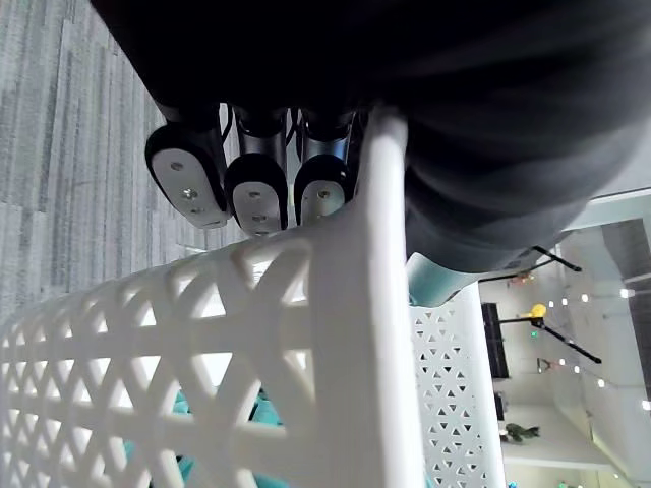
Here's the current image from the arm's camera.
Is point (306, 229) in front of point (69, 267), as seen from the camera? yep
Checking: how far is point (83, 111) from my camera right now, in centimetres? 67.6
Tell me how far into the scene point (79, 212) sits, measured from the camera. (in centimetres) 64.1
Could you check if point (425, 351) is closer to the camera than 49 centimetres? yep
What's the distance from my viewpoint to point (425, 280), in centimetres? 10.2
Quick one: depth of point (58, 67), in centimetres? 63.9
